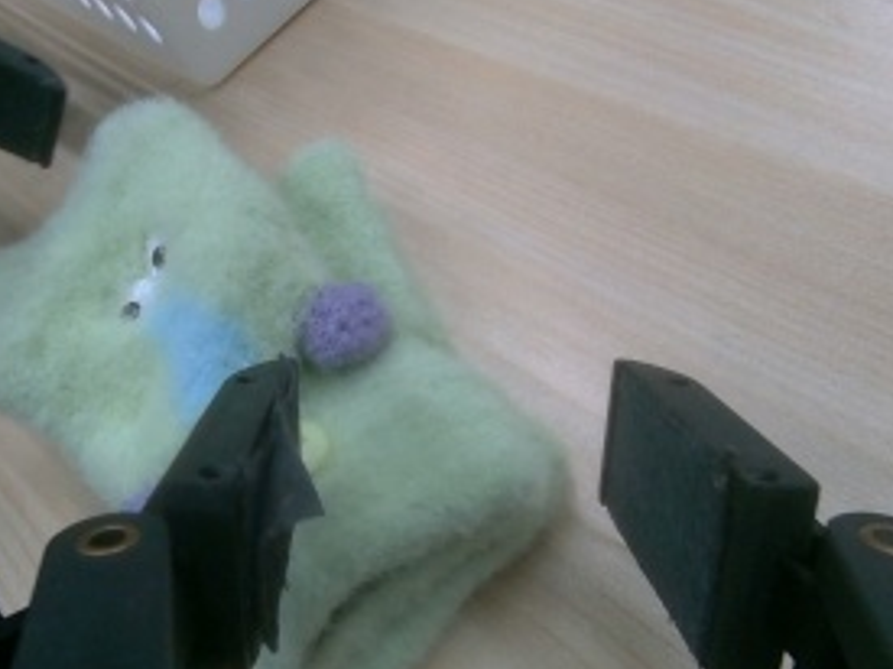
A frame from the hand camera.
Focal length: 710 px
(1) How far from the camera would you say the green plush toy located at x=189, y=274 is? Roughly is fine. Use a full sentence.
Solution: The camera is separated from the green plush toy located at x=189, y=274 by 13 cm.
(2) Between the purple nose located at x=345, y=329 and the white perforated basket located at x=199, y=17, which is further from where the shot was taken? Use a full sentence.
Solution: Checking the white perforated basket located at x=199, y=17 against the purple nose located at x=345, y=329, the farther from the camera turns out to be the white perforated basket.
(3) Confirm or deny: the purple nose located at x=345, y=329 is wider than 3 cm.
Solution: No
